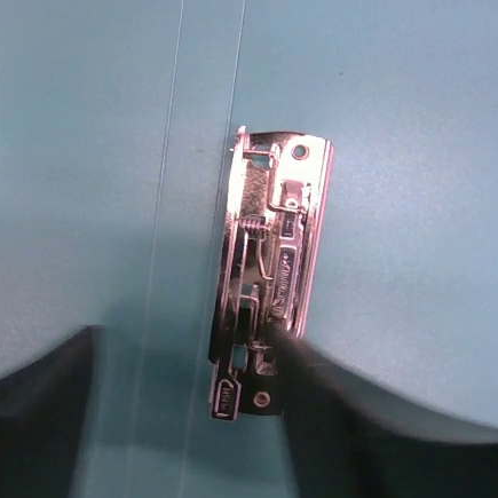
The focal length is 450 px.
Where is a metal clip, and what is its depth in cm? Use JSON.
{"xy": [278, 176], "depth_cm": 15.1}
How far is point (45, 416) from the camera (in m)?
0.098
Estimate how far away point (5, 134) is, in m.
0.154
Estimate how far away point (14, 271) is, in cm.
15.9
